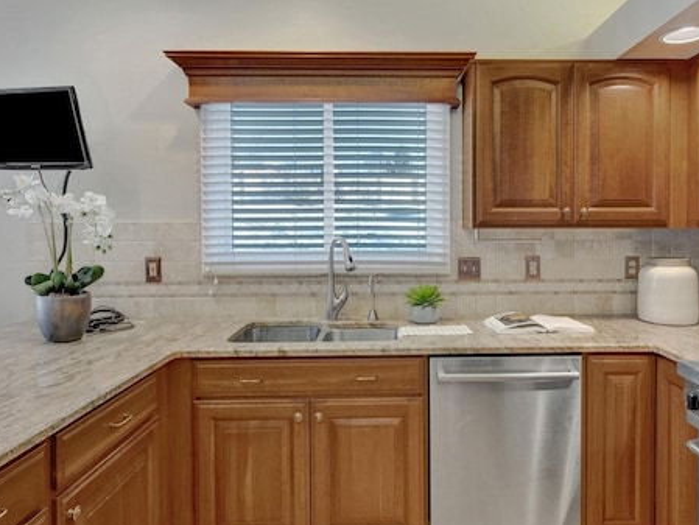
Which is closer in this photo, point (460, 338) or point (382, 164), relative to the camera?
point (460, 338)

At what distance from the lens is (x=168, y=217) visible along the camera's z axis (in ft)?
8.76

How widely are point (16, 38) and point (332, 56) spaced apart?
1.70m

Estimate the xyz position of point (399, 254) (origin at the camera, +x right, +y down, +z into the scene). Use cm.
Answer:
(27, -4, 261)

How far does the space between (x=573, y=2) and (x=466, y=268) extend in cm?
152

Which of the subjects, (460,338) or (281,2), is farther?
(281,2)

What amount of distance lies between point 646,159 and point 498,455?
150 centimetres

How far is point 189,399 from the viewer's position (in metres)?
2.06

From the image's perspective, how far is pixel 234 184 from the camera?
264cm

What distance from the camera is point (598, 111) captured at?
2.20 m

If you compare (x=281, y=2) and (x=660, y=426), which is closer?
(x=660, y=426)

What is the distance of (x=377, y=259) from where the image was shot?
2621 millimetres

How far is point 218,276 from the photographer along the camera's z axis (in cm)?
267

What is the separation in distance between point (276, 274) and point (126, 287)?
30.4 inches

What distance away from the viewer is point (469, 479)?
2012 mm

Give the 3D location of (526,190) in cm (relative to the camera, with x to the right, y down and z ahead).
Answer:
(84, -34, 226)

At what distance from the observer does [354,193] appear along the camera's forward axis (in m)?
2.62

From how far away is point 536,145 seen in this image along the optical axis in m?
2.24

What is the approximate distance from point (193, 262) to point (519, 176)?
5.61 feet

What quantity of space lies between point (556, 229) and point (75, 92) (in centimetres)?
250

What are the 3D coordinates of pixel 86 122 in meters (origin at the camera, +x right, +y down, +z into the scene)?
(-1.35, -0.73, 2.65)
